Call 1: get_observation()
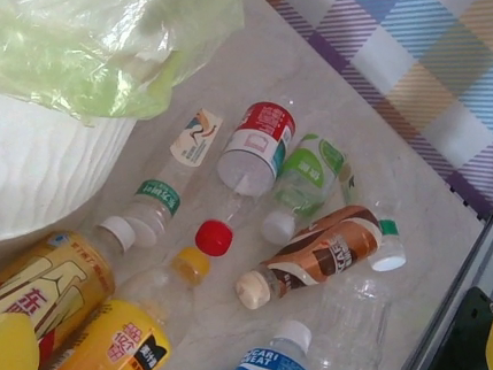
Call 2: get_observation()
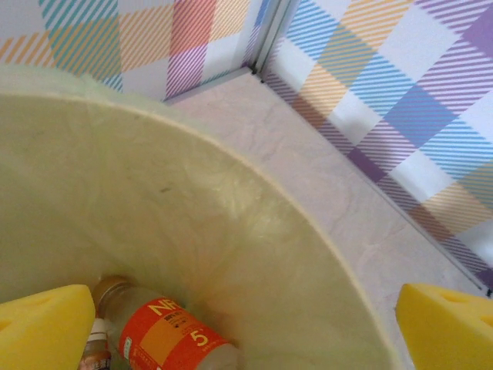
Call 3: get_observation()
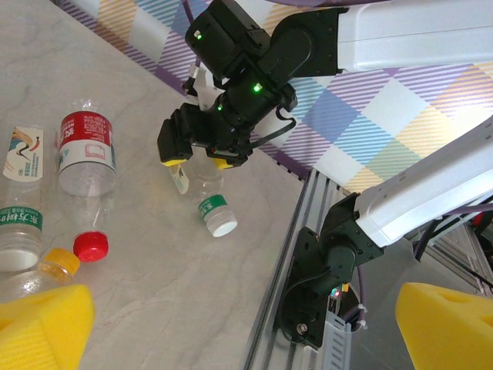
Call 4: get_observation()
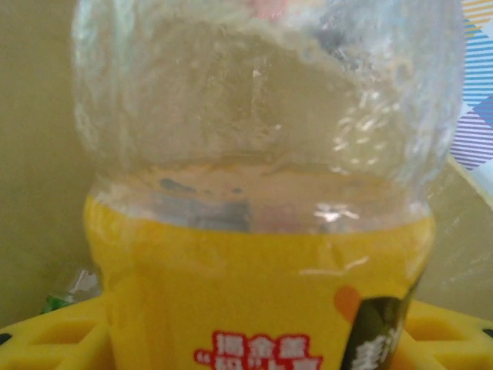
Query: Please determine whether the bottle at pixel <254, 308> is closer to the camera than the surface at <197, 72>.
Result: yes
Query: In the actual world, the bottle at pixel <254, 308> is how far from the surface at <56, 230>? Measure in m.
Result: 0.195 m
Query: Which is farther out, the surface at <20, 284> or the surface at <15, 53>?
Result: the surface at <20, 284>
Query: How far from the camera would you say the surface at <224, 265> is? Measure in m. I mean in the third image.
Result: 0.412 m
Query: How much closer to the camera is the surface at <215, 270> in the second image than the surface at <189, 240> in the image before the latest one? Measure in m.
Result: 0.212 m
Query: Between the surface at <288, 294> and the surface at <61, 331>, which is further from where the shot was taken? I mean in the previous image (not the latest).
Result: the surface at <288, 294>
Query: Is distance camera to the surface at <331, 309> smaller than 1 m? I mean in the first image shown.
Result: yes
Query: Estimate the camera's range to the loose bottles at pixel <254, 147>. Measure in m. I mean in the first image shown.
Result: 0.458 m
